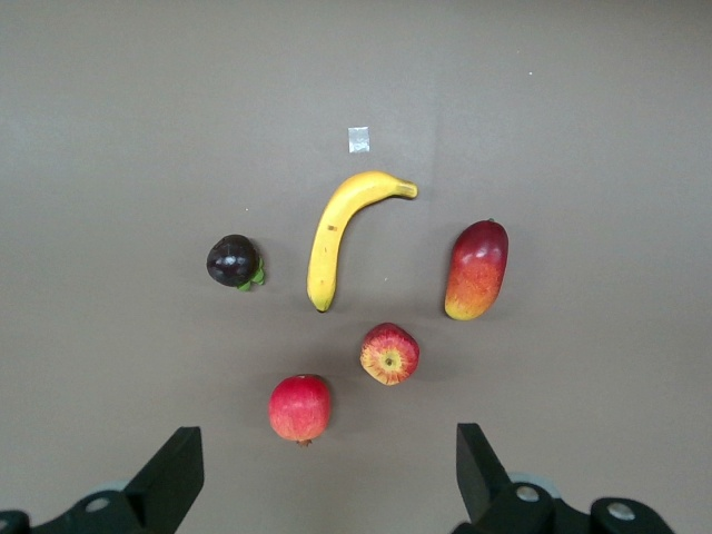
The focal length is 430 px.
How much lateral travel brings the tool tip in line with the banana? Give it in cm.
Right 1.3 centimeters

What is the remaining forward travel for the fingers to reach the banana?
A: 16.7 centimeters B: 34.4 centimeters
B

